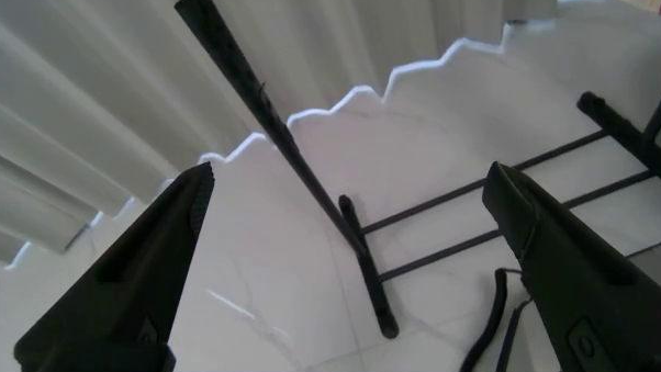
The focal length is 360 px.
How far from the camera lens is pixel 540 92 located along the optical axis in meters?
1.05

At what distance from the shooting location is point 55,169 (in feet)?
3.89

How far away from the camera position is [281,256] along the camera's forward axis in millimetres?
1048

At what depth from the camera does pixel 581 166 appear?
0.90 m

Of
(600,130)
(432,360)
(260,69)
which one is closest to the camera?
(432,360)

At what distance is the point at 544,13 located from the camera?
3.836ft

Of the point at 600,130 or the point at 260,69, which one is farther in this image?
the point at 260,69

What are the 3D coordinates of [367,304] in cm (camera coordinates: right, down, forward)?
(9.1, 29.5, 88.9)

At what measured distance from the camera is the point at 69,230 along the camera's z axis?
1.38 metres

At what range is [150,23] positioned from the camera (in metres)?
0.98

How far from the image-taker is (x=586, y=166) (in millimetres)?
895

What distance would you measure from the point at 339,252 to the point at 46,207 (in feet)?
3.75

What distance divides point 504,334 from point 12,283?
1764 millimetres

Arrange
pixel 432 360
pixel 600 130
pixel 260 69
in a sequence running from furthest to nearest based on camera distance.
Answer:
pixel 260 69, pixel 600 130, pixel 432 360

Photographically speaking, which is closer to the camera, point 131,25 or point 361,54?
point 131,25

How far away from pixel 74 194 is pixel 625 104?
1.77 m

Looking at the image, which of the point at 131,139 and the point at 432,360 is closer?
the point at 432,360

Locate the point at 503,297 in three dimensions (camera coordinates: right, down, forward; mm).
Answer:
(382, 248, 795)

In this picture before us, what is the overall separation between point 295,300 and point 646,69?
3.752ft

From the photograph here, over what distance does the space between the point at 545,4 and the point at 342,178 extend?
2.822 ft

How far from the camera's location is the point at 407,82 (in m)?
1.25

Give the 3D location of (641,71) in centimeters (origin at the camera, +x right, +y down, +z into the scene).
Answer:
(85.2, -31.4, 98.9)

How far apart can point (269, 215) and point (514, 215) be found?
3.266ft
